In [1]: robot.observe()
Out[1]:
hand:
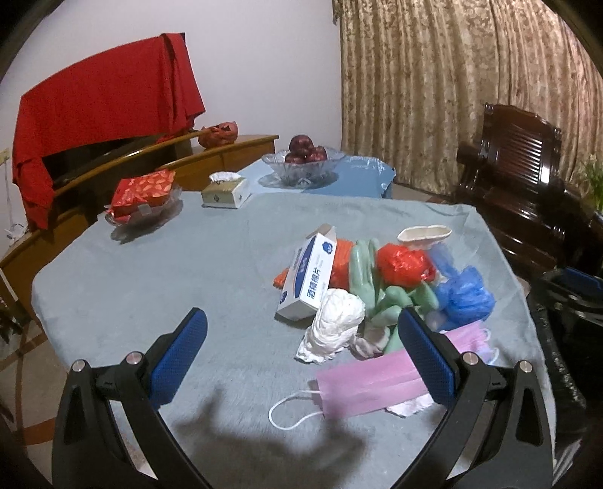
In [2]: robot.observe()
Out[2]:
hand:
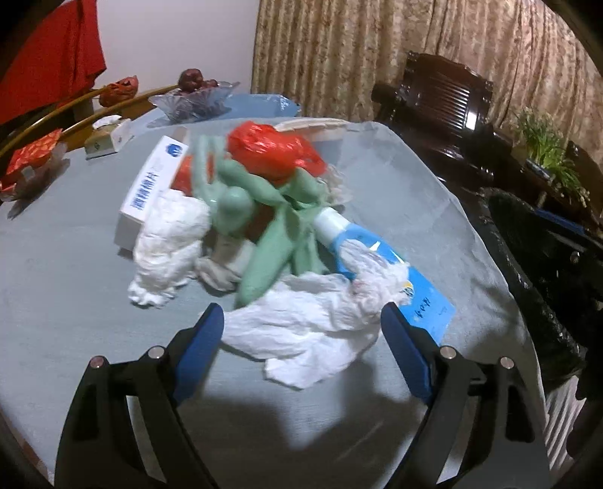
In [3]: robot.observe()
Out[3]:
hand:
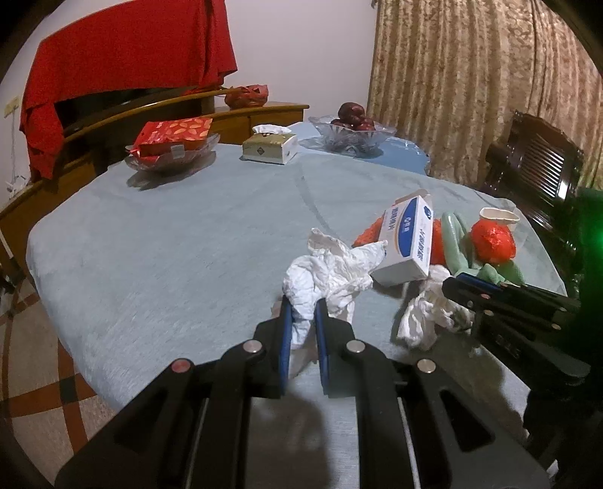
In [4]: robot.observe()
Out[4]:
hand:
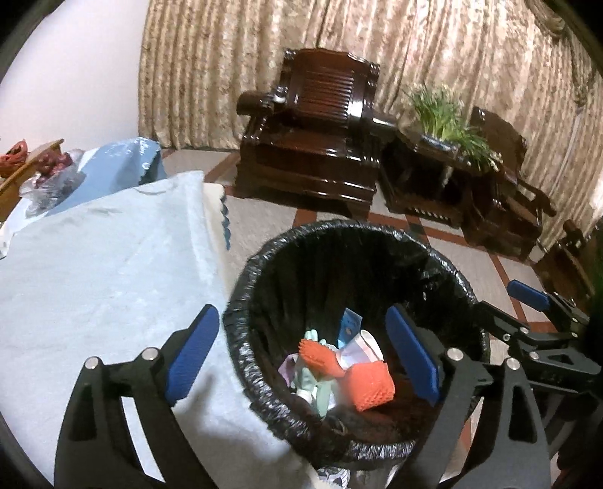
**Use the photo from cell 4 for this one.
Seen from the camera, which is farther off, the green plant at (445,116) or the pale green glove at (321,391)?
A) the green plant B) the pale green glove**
A

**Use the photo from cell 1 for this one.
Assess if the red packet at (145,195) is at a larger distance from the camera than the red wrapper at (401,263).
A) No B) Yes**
B

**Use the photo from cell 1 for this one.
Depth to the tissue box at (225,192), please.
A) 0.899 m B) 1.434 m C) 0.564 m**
C

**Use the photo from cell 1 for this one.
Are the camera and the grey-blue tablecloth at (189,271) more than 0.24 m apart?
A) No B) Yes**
B

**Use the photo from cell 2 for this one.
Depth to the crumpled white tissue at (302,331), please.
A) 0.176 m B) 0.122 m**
B

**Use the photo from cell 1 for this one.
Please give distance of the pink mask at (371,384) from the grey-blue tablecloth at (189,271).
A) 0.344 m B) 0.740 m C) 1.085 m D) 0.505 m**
A

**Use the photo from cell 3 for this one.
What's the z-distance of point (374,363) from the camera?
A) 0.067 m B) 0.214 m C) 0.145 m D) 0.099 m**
A

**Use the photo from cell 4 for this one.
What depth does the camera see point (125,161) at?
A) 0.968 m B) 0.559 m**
B

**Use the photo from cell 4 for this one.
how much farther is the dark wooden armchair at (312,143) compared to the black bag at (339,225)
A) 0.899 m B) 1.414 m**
A

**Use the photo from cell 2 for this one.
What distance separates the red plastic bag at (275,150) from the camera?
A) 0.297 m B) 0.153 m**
B

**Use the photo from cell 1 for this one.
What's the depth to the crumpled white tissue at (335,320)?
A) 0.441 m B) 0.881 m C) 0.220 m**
C

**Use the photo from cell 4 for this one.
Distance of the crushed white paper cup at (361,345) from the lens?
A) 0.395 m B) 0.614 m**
A

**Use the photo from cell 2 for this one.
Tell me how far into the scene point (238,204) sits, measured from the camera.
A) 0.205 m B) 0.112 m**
B

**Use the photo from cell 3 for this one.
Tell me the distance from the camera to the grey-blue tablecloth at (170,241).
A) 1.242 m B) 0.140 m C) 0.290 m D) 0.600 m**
C

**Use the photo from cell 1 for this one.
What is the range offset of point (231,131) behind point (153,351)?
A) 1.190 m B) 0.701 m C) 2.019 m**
A

